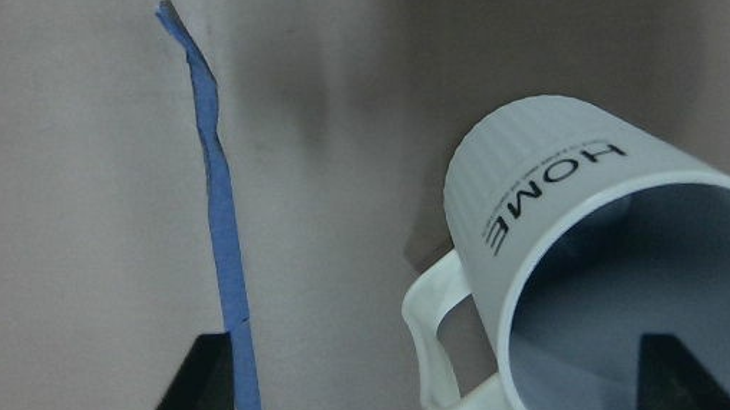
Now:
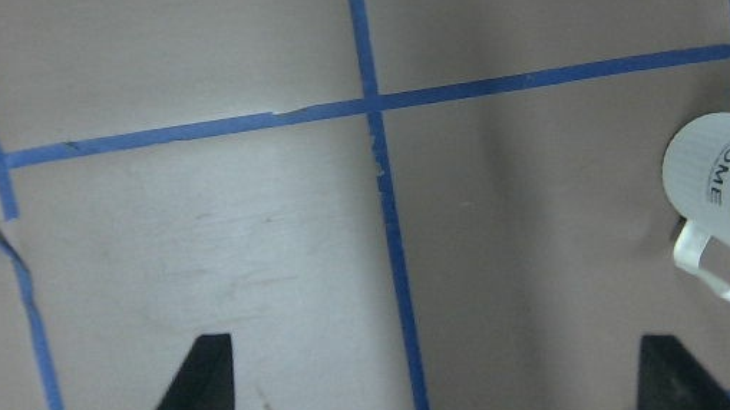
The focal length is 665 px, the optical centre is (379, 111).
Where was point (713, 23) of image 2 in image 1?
out of view
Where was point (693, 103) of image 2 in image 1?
out of view
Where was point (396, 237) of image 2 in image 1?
out of view
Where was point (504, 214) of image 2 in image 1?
out of view
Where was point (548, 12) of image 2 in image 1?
out of view
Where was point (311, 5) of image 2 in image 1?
out of view
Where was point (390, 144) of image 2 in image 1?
out of view
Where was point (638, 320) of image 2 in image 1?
out of view
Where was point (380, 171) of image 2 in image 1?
out of view
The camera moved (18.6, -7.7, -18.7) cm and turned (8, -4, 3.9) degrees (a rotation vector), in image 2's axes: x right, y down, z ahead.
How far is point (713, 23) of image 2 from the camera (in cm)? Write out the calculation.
Same point in image 1: out of view, so can't triangulate
Estimated depth ~ 42.5 cm
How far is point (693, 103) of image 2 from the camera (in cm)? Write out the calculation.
Same point in image 1: out of view, so can't triangulate
Estimated depth ~ 43.1 cm
